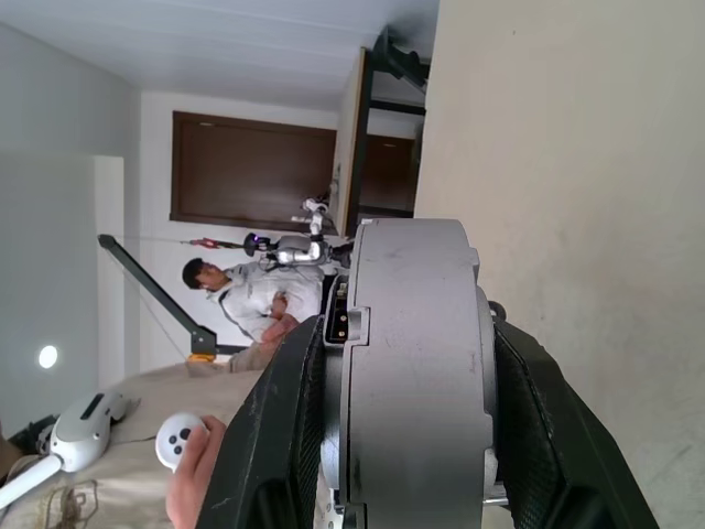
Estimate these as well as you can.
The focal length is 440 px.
**Determine whether the surface at (340, 423) is located at a distance greater than 100 millimetres from the camera.**
Nope.

**Length of the straight line joining the housing at (412, 374) and the surface at (665, 277)? No need to be exact. Spell it out.**
One hundred fifty-nine millimetres.

**Please compute the straight-line distance between the surface at (629, 266) and the surface at (570, 468). No need to be exact. Spell it out.**
One hundred sixty-eight millimetres.

**How much distance separates the camera from the housing at (412, 374)? No need to be exact. Spell it out.**
Seventy-five millimetres.

**What's the z-distance of the surface at (570, 468) from the camera? No need to be exact. Spell it out.**
Sixty-two millimetres.

**Judge whether the surface at (494, 322) lies more than 200 millimetres away from the camera.**
Nope.

